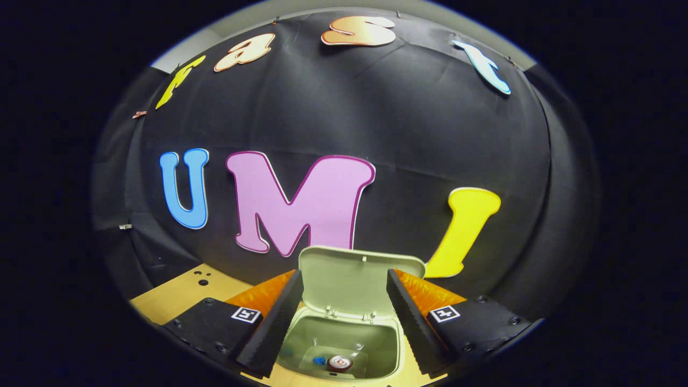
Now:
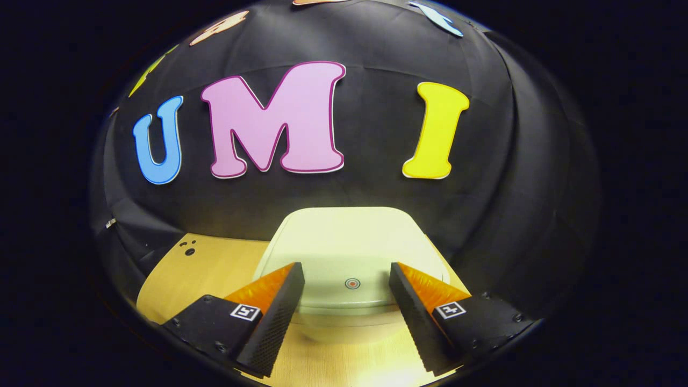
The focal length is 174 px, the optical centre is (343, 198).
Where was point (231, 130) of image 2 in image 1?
[256, 213]
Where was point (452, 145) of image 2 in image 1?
[470, 249]
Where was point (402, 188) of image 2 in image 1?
hidden
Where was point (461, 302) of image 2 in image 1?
on the gripper
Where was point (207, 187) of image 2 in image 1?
[230, 249]
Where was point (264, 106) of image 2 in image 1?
[289, 201]
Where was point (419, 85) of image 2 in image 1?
[452, 193]
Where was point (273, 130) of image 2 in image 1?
[296, 227]
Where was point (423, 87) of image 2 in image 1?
[455, 196]
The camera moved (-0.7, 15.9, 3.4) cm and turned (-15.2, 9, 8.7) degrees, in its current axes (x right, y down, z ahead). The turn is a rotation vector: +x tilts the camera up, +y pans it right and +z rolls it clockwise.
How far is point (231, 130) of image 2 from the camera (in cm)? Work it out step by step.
Match in image 1: (256, 213)
Lens distortion: too large to triangulate
Estimated depth ≈ 30.8 cm
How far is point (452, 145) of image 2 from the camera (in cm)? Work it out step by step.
Match in image 1: (470, 249)
Lens distortion: too large to triangulate
Estimated depth ≈ 37.3 cm
